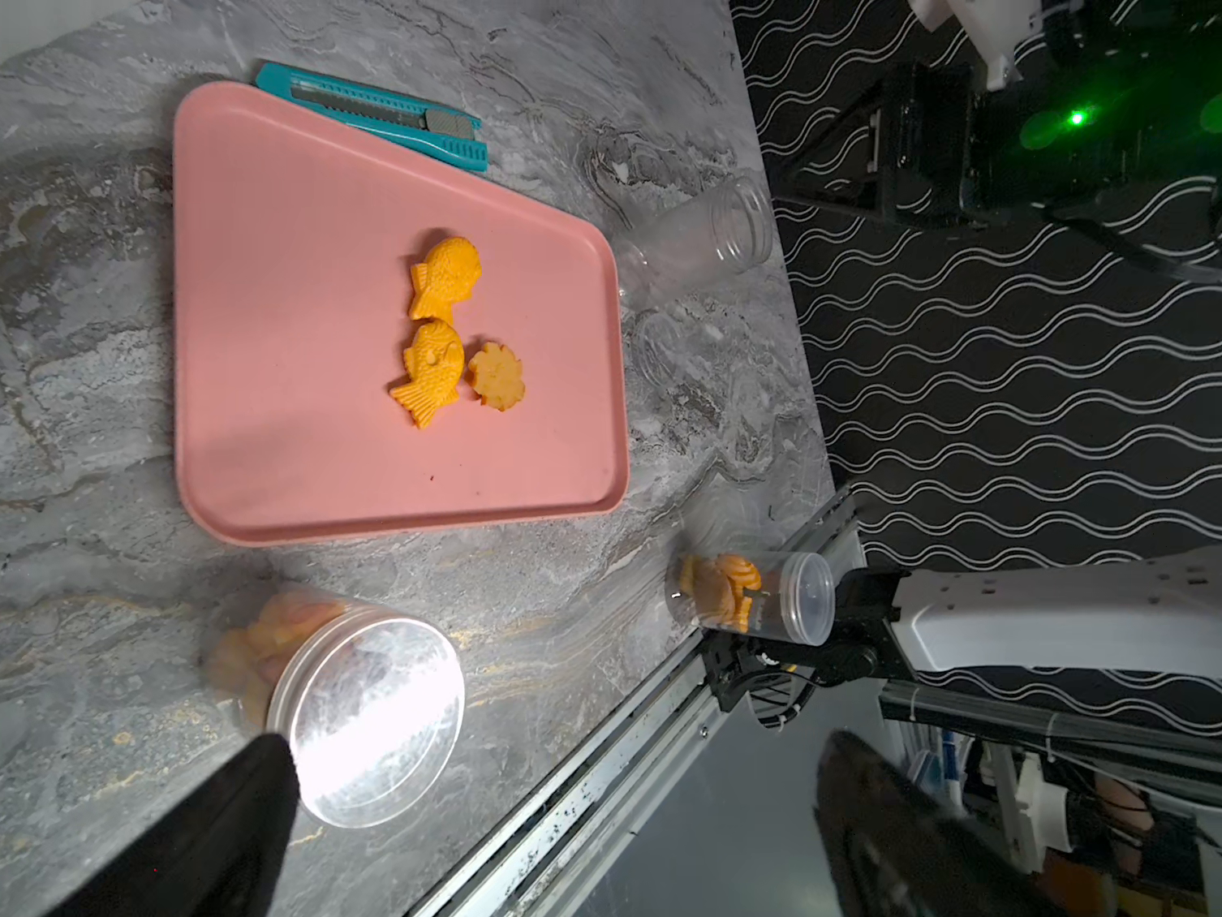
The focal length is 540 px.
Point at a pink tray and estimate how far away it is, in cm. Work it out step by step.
Location: (310, 208)
Edge pixels: (401, 148), (402, 530)
Size in the image = sqrt((402 - 401)^2 + (530 - 148)^2) = 382 px
Actual size: about 21.8 cm
Depth = focal length * actual size / size in the image = 540 * 21.8 / 382 = 30.8 cm
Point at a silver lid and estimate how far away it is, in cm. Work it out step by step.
Location: (370, 691)
Edge pixels: (286, 670), (446, 762)
Size in the image = sqrt((446 - 286)^2 + (762 - 670)^2) = 185 px
Actual size: about 6.3 cm
Depth = focal length * actual size / size in the image = 540 * 6.3 / 185 = 18.4 cm
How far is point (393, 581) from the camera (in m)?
0.317
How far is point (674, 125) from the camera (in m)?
0.554
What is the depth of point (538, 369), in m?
0.401
